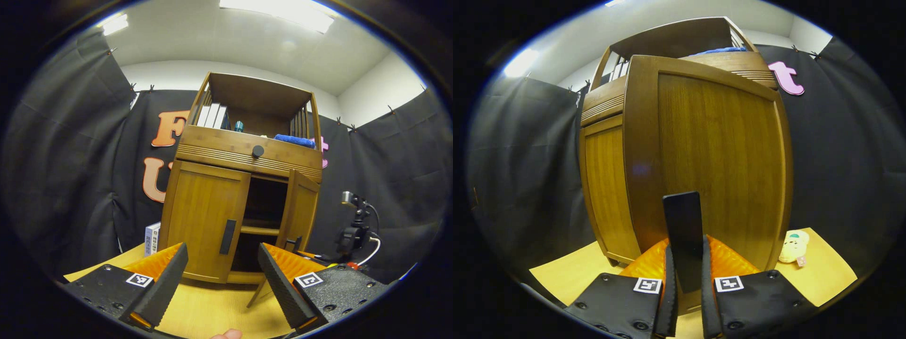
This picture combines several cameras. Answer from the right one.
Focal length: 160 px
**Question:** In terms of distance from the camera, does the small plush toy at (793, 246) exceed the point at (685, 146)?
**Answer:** Yep

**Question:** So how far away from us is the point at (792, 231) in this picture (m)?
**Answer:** About 0.463 metres

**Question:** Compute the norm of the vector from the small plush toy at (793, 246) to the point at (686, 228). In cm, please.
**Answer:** About 54.6 centimetres

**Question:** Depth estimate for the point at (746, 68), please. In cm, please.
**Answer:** About 24.2 centimetres

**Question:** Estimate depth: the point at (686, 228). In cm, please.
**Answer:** About 11.5 centimetres

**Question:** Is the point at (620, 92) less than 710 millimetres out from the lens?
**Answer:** Yep

